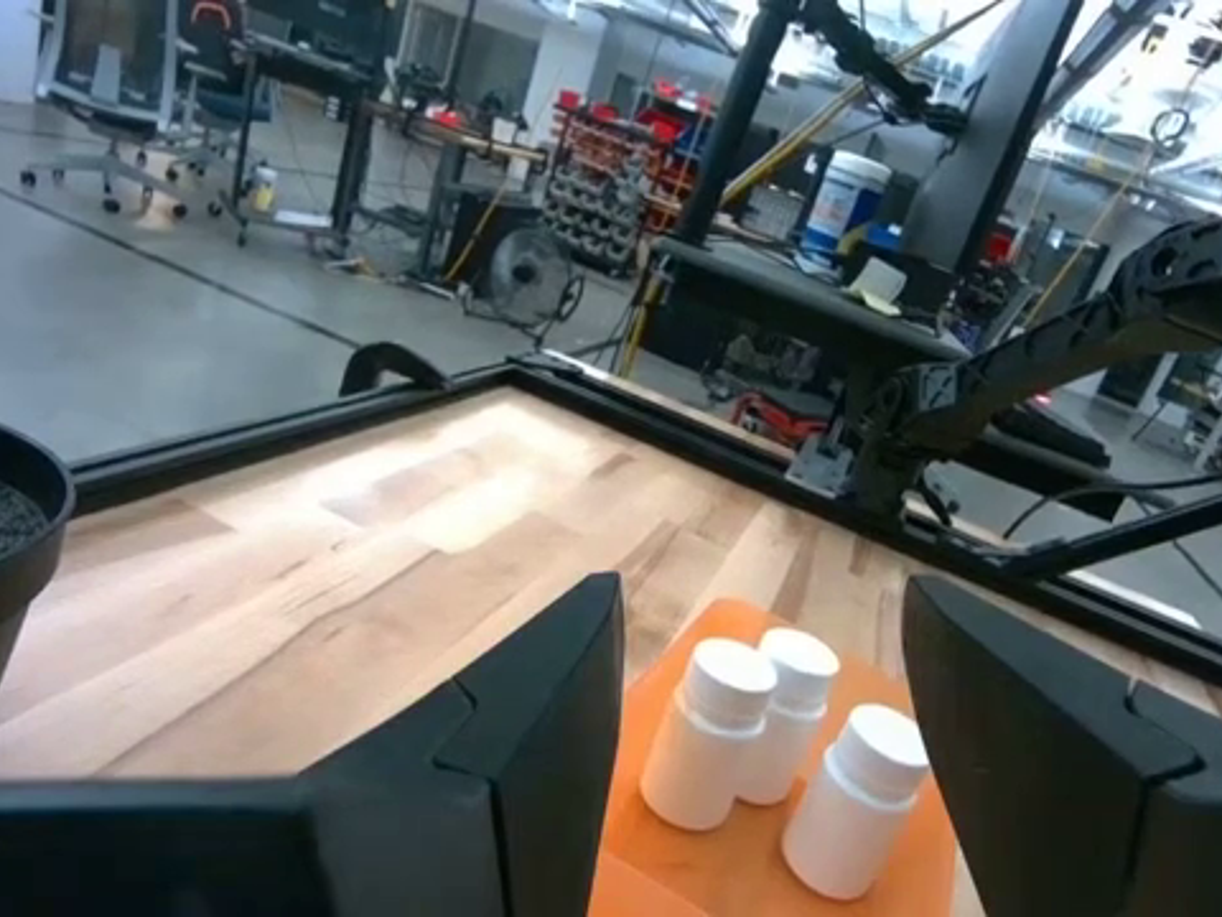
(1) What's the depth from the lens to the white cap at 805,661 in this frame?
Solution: It's roughly 35 centimetres from the lens.
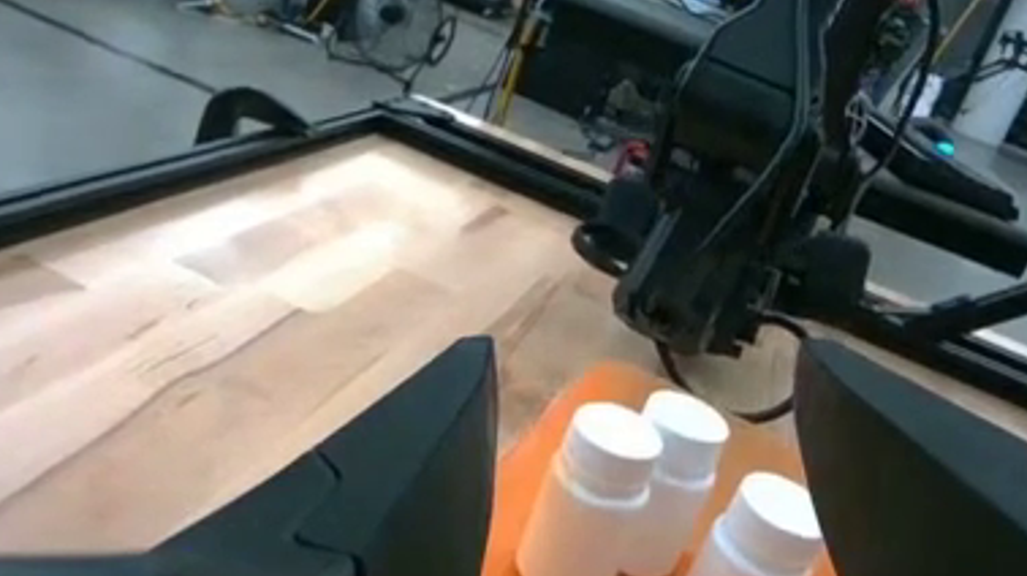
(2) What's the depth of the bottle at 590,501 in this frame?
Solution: It's roughly 32 centimetres from the lens.
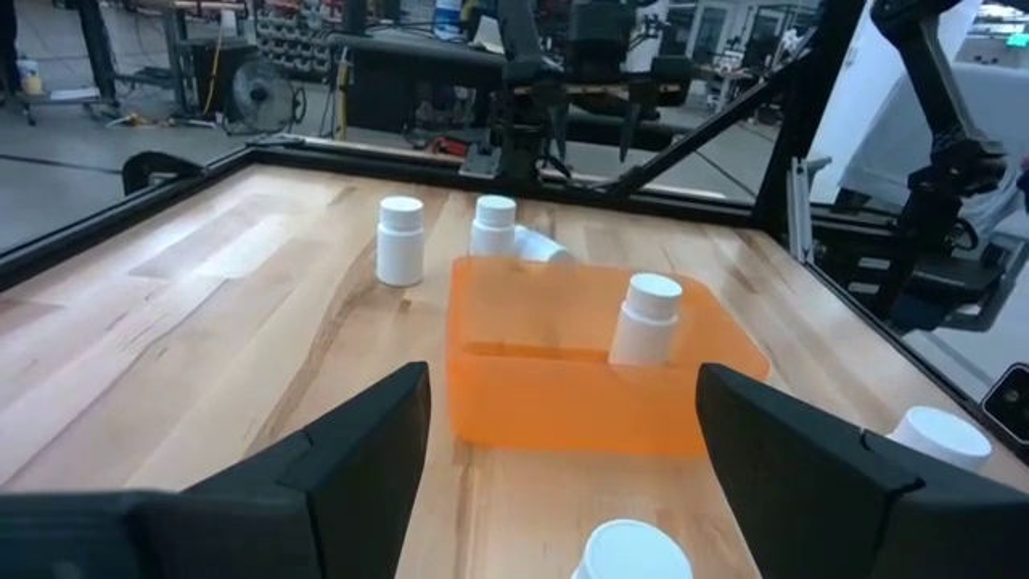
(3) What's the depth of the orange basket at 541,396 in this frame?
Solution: It's roughly 28 centimetres from the lens.
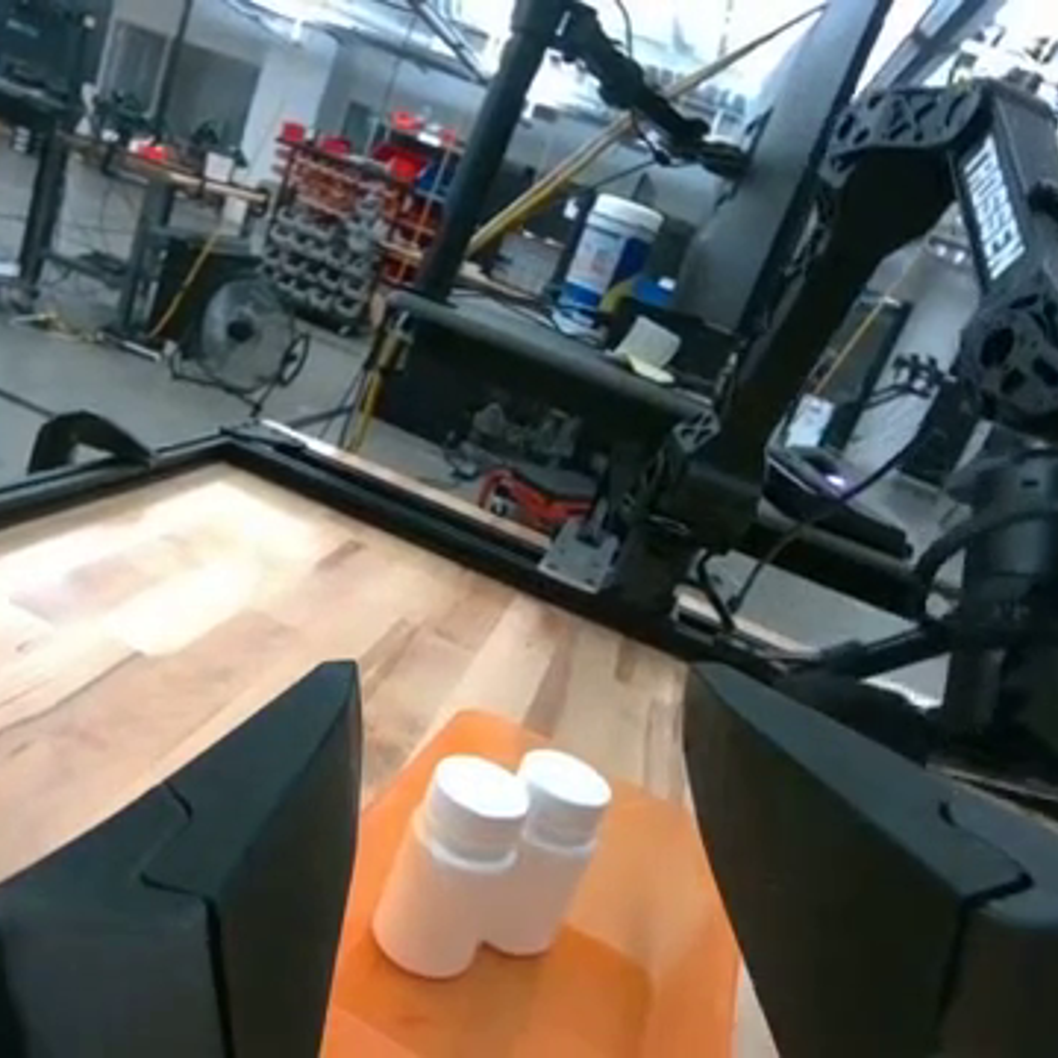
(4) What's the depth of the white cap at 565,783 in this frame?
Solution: It's roughly 36 centimetres from the lens.
